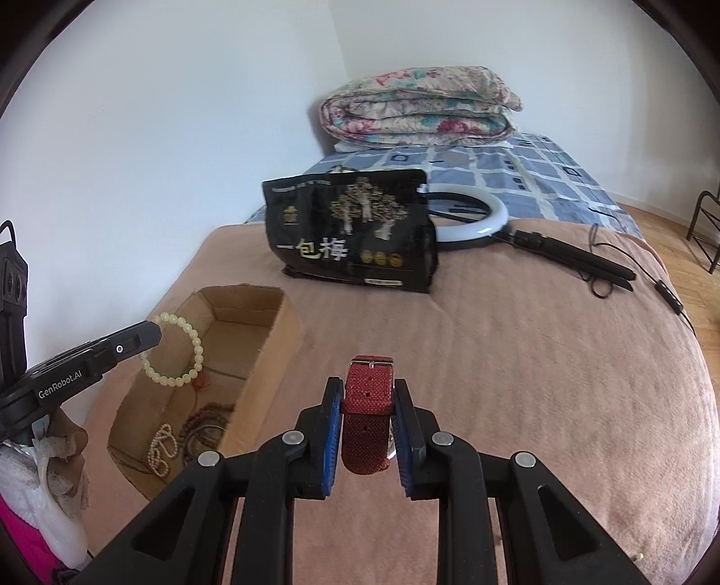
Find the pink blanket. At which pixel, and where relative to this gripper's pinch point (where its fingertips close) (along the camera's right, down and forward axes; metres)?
(517, 360), offset (0.159, 0.013, 0.120)

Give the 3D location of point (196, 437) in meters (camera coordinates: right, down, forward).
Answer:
(-0.183, 0.138, 0.245)

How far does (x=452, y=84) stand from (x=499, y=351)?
91.0 centimetres

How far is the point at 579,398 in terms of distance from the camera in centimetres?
20.0

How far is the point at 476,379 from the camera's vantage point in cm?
24.7

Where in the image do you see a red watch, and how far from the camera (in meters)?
(367, 405), 0.104 meters

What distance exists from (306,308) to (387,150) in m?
0.852

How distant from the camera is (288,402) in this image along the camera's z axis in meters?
0.269

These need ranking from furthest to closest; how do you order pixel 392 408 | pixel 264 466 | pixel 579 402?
pixel 579 402, pixel 392 408, pixel 264 466

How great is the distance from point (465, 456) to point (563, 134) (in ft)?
5.461

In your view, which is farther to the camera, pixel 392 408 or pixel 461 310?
pixel 461 310

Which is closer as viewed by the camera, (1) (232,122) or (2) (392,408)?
(2) (392,408)

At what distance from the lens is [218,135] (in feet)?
1.749

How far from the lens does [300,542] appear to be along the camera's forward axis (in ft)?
0.550

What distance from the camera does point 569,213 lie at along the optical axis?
432 mm

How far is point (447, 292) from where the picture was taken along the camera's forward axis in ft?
1.101

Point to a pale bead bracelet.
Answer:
[173, 348]

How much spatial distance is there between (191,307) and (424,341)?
1.019 feet

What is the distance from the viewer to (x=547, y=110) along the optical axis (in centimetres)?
87.6

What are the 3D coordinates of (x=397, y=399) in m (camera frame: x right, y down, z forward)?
(0.014, 0.034, 0.104)
